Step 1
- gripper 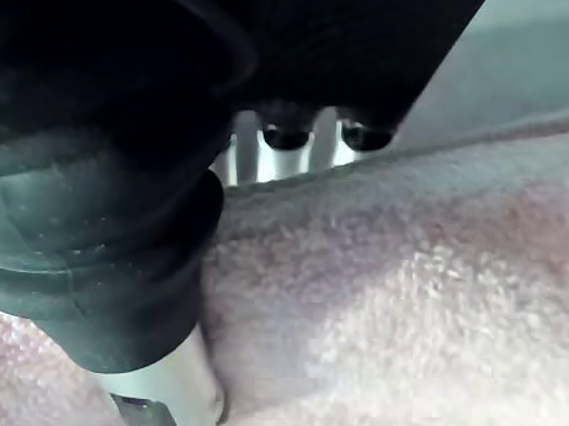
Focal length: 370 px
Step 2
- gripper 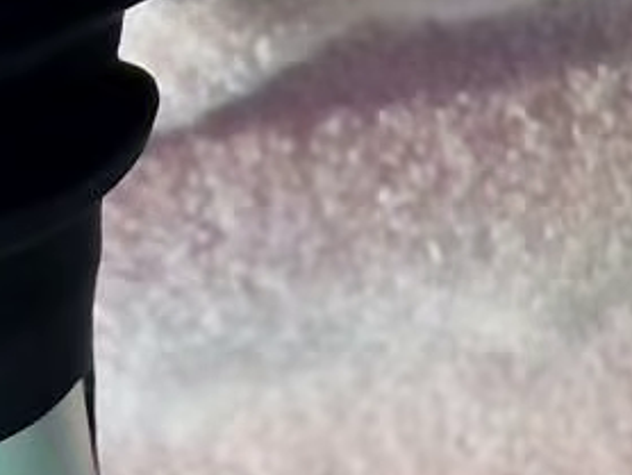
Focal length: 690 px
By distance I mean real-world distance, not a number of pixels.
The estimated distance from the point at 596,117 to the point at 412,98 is 28 millimetres.
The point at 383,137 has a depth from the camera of 111 millimetres.
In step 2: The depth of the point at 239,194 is 111 millimetres.
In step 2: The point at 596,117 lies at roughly 112 millimetres from the camera.
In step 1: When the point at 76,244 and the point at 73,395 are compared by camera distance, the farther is the point at 73,395.
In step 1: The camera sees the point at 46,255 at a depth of 59 millimetres.
